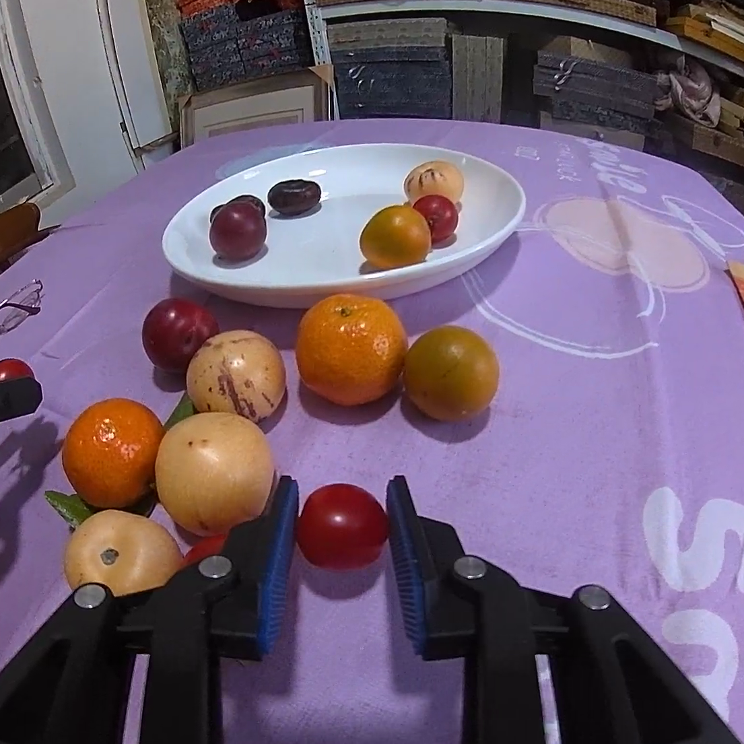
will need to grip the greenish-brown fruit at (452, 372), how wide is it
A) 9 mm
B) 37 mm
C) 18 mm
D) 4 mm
B

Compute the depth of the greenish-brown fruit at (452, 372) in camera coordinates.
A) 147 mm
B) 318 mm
A

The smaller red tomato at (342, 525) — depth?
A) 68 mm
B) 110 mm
B

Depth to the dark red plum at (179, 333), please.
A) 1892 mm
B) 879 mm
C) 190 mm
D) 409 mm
C

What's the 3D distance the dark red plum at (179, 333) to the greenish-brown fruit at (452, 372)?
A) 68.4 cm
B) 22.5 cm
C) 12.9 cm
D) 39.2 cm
C

